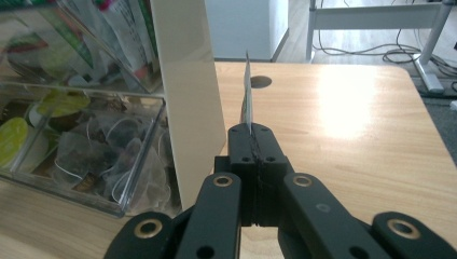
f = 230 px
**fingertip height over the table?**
13.7 cm

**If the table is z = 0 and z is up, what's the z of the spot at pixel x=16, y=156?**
8.8 cm

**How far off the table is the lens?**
21.4 cm

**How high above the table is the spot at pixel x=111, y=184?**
6.7 cm

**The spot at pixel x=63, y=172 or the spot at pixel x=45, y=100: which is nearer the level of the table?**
the spot at pixel x=63, y=172

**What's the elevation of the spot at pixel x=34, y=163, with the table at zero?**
7.7 cm

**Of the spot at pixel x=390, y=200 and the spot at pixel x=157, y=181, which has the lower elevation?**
the spot at pixel x=390, y=200

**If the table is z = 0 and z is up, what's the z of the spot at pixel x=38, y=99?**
9.9 cm

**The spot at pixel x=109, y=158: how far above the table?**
7.3 cm

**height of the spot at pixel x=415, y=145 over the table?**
0.0 cm

